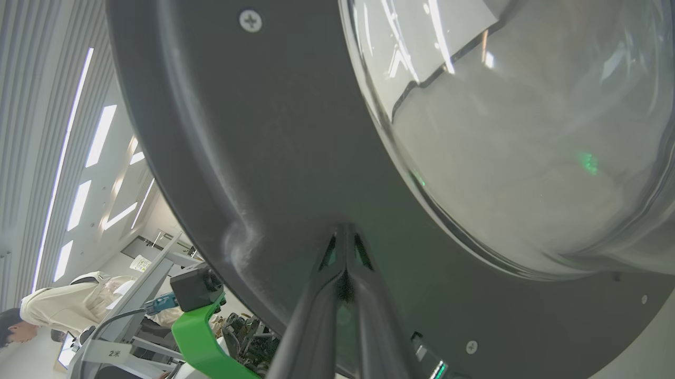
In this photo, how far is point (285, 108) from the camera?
0.098 m

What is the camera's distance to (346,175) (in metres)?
0.107

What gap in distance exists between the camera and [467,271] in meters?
0.129

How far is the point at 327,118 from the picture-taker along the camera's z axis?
10.0cm

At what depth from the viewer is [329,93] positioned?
0.326ft

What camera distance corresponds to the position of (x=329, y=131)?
0.101m
